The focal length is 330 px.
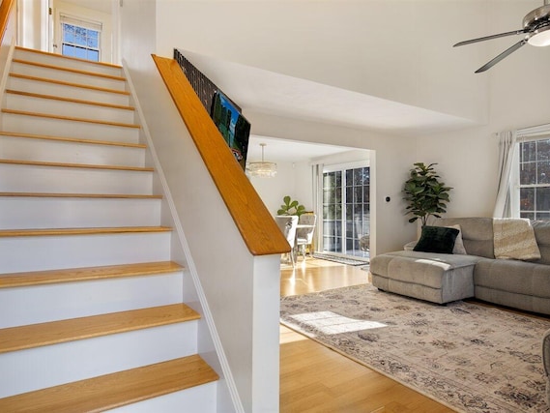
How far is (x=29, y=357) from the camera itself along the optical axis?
1.22 metres

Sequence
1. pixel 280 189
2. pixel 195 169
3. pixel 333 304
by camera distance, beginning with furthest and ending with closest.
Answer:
pixel 280 189 > pixel 333 304 > pixel 195 169

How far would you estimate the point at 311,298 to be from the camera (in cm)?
417

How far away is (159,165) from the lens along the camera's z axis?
2.29 metres

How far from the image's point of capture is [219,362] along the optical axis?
4.62ft

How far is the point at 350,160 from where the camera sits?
760cm

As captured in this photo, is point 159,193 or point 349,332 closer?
point 159,193

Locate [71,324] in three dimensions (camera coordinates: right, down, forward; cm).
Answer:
(-88, 51, 142)

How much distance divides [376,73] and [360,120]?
1.16 metres

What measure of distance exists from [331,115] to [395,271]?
7.52ft

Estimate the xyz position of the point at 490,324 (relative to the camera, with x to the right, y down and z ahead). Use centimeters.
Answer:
(210, 115, 336)

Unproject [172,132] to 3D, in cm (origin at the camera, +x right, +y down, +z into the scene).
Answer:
(-64, -46, 205)

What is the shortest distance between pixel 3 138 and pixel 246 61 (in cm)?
204

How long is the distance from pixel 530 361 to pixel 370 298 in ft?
5.99

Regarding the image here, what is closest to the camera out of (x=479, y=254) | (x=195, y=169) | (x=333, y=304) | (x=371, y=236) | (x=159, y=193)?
(x=195, y=169)

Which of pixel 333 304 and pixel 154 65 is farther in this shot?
pixel 333 304

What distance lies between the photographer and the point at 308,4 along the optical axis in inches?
136

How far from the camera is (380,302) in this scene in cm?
406

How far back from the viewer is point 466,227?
16.0ft

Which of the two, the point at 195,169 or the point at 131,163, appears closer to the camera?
the point at 195,169

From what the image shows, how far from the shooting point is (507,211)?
494 cm

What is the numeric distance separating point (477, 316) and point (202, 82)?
3714mm

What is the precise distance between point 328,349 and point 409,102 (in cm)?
319
